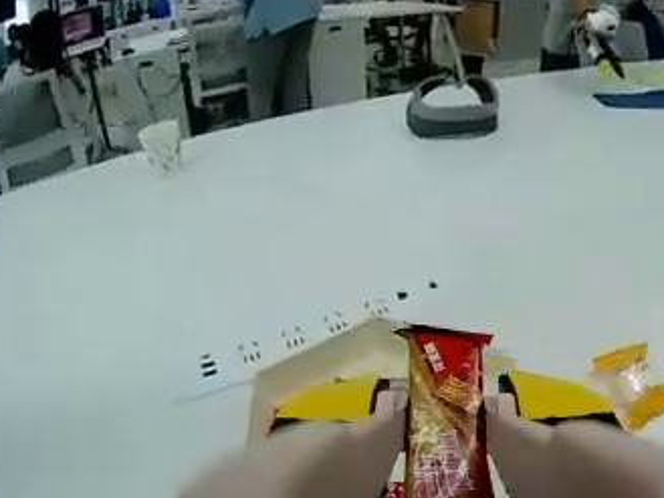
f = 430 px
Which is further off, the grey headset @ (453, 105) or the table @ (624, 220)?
The grey headset
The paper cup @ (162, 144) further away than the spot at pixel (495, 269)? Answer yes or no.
Yes
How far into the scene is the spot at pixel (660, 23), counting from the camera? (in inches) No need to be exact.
44 inches
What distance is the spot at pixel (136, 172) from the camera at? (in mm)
722 millimeters
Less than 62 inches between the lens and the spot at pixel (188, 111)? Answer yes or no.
No
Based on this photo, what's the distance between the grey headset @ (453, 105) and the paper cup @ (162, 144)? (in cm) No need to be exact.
51 centimeters
